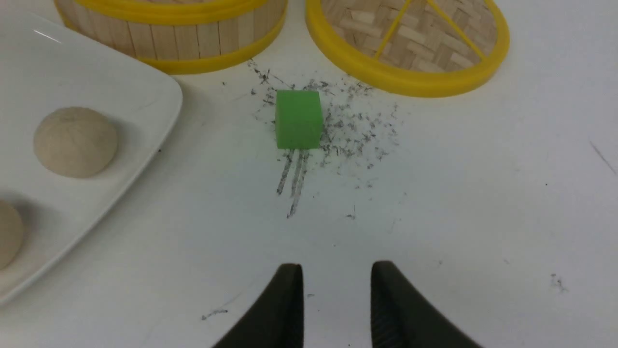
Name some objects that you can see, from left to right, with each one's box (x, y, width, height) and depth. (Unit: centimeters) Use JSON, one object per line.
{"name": "white plate", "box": [0, 9, 182, 295], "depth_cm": 37.5}
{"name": "beige bun", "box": [0, 201, 24, 69], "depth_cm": 26.6}
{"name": "beige bun", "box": [34, 107, 84, 71], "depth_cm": 29.4}
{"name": "bamboo steamer basket", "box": [55, 0, 232, 74], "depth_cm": 36.4}
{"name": "green block", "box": [275, 90, 48, 59], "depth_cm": 34.0}
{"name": "bamboo steamer basket", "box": [307, 0, 202, 97], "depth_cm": 42.3}

